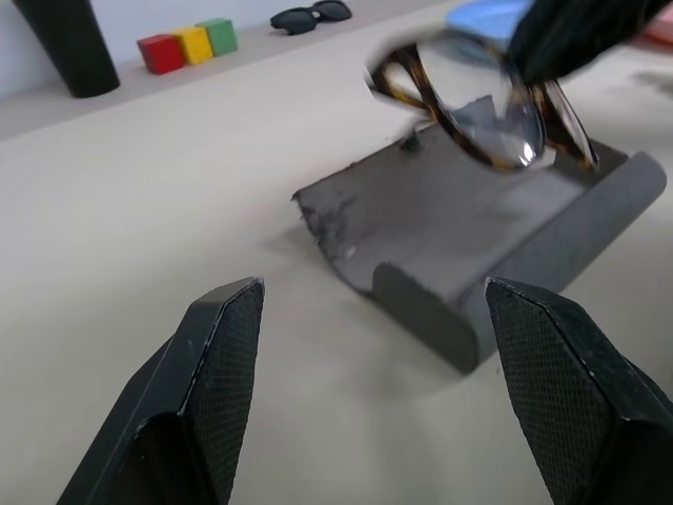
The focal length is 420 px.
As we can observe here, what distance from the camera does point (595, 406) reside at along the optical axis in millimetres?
60

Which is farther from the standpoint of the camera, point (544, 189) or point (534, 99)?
point (544, 189)

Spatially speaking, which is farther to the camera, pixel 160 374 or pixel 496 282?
pixel 496 282

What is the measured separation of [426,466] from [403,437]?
1.3 cm

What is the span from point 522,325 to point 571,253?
120 mm

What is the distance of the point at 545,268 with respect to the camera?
175 mm

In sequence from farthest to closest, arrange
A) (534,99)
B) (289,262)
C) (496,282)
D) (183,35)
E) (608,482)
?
(183,35), (289,262), (534,99), (496,282), (608,482)

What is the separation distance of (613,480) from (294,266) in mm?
176

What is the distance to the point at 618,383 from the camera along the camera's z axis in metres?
0.061

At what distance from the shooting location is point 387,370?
0.164 m

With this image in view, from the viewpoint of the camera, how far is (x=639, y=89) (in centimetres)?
35.0

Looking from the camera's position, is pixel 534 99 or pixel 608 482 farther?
pixel 534 99

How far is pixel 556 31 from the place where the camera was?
0.138 meters

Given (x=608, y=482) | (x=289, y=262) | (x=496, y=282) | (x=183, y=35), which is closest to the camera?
(x=608, y=482)

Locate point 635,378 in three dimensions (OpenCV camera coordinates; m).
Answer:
(0.046, 0.019, 0.062)

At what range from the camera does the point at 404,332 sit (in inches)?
7.00

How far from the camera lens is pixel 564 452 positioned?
0.068 metres

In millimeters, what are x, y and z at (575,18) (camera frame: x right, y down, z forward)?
(78, -77, 133)

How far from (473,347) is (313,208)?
95 millimetres

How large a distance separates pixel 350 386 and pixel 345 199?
90 mm

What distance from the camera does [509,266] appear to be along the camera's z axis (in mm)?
165

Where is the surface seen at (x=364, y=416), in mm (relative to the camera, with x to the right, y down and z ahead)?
(10, 58, 148)

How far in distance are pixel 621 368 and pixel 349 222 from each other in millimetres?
152
